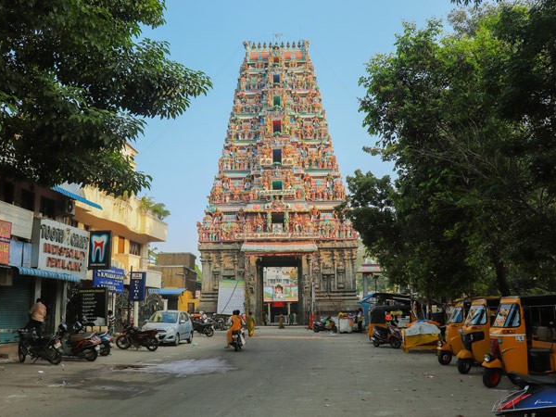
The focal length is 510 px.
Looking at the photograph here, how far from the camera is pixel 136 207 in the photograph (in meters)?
26.6

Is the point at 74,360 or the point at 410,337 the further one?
the point at 410,337

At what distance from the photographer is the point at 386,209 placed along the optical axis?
27026mm

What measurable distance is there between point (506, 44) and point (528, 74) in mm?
5316

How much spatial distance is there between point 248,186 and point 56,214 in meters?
33.6

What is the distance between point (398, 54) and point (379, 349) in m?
11.3

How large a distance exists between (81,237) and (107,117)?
401 inches

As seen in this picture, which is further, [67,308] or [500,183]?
[67,308]

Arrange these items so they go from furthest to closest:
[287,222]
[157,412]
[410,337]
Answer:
[287,222], [410,337], [157,412]

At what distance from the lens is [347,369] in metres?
12.9

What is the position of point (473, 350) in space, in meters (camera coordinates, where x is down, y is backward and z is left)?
(3.31, -11.85, -4.54)

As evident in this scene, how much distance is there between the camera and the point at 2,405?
7.78 metres

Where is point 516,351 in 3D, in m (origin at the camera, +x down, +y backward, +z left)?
(2.61, -9.29, -4.35)

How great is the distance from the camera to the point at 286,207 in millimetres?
48716

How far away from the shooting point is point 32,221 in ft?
51.1

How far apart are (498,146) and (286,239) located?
35.9 meters

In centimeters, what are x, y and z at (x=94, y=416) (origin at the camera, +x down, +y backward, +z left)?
(282, -692, 248)

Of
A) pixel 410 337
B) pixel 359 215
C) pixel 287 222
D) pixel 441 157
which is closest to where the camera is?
pixel 441 157

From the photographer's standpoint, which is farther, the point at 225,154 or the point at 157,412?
the point at 225,154

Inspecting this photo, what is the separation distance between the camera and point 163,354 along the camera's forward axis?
1722 centimetres

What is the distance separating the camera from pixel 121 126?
8877mm

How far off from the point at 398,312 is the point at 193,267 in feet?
95.9

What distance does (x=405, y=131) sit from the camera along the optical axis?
14.7 m
